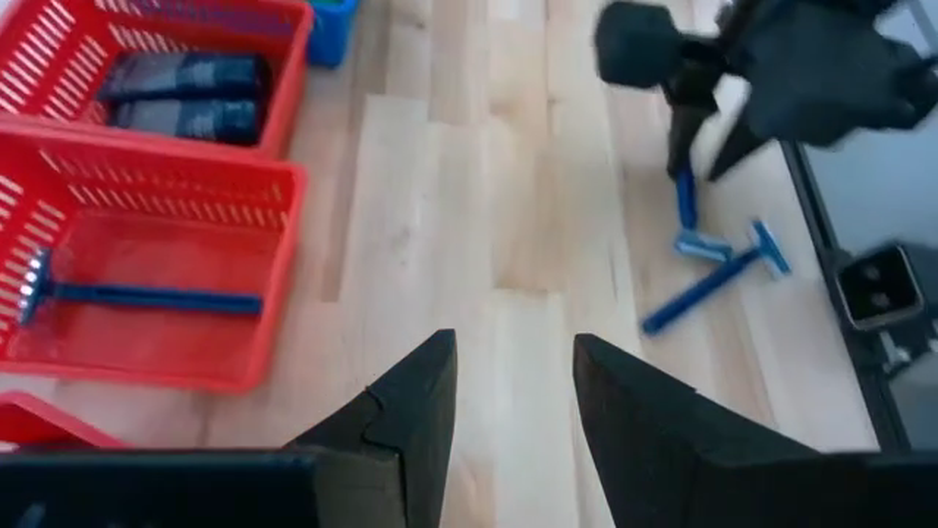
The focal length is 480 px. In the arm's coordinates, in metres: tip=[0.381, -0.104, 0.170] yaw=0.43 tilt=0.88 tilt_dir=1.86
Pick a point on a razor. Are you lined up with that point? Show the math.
Razor: pixel (139, 298)
Where the gripper would land, going straight down: (444, 454)
Error right in the image ≈ -0.165 m
Error up in the image ≈ 0.072 m
Image right, in the arm's axes = (cos(yaw), sin(yaw)) = (cos(0.43), sin(0.43)) = (0.909, 0.417)
Image up, in the arm's axes = (-sin(yaw), cos(yaw)) = (-0.417, 0.909)
Move = error right × image right + error up × image up = -0.165 × (0.909, 0.417) + 0.072 × (-0.417, 0.909) = (-0.180, -0.003) m
Target = tip + move = (0.381, -0.104) + (-0.180, -0.003) = (0.201, -0.107) m
Length of the move = √((-0.180)² + (-0.003)²) = 0.180 m
Lined up (within 0.02 m)? 0.180 ≥ 0.02, so no
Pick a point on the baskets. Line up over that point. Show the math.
Baskets: pixel (220, 330)
Where the gripper would land, going straight down: (444, 454)
Error right in the image ≈ -0.121 m
Error up in the image ≈ 0.058 m
Image right, in the arm's axes = (cos(yaw), sin(yaw)) = (cos(0.43), sin(0.43)) = (0.909, 0.417)
Image up, in the arm's axes = (-sin(yaw), cos(yaw)) = (-0.417, 0.909)
Move = error right × image right + error up × image up = -0.121 × (0.909, 0.417) + 0.058 × (-0.417, 0.909) = (-0.134, 0.002) m
Target = tip + move = (0.381, -0.104) + (-0.134, 0.002) = (0.247, -0.102) m
Length of the move = √((-0.134)² + 0.002²) = 0.134 m
Lined up already (within 0.02 m)? 0.134 ≥ 0.02, so no
